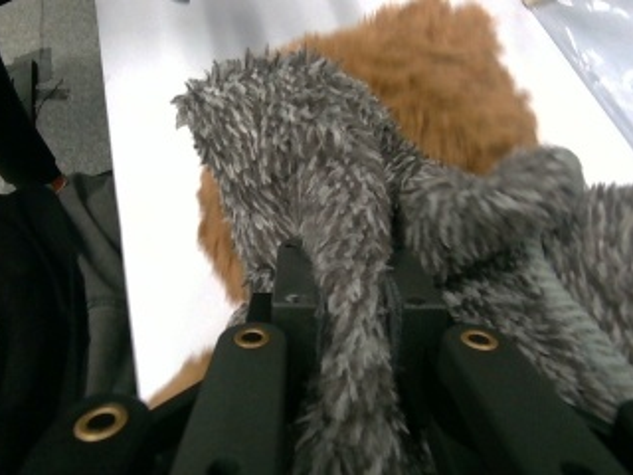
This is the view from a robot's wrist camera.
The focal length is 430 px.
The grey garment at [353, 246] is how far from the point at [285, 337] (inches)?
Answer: approx. 1.0 inches
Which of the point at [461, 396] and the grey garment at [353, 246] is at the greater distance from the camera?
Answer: the grey garment at [353, 246]
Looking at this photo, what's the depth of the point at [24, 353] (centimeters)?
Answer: approx. 26.7 centimeters
